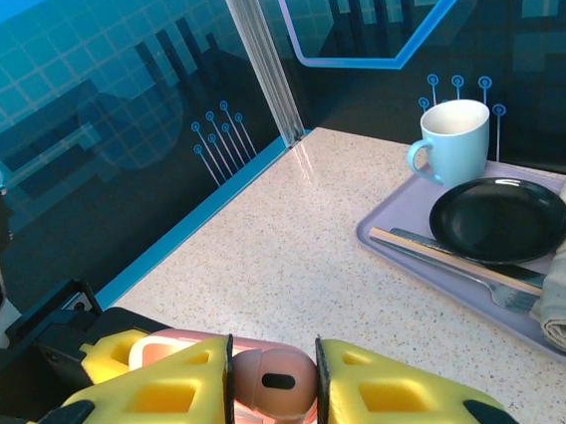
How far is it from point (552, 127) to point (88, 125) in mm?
662

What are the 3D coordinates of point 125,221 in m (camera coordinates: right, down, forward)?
(-0.284, 0.017, 0.692)

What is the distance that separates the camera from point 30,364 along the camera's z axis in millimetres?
131

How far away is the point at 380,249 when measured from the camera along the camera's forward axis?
532mm

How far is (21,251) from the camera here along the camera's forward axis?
0.59 m

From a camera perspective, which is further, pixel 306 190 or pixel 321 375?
pixel 306 190

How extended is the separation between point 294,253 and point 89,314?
1.473 feet

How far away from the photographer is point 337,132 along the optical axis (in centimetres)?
79.6

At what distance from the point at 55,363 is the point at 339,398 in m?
0.12

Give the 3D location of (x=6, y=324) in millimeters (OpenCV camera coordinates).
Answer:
(-105, 43, 143)

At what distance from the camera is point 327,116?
2.605ft

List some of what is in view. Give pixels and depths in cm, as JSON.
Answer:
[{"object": "salmon-pink plastic earbud", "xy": [275, 374], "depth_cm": 8.1}, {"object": "pale mug", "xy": [453, 136], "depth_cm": 49.2}, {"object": "black plate", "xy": [498, 219], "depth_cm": 49.0}, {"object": "lavender tray", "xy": [403, 211], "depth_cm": 56.7}]

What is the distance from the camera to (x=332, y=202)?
2.101 feet

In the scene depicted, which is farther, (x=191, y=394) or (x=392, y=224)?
(x=392, y=224)

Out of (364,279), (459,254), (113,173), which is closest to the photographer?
(459,254)

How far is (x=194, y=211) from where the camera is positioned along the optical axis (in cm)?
77.7

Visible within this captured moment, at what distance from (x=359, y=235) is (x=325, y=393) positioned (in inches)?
19.63

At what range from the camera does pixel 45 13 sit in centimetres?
53.1
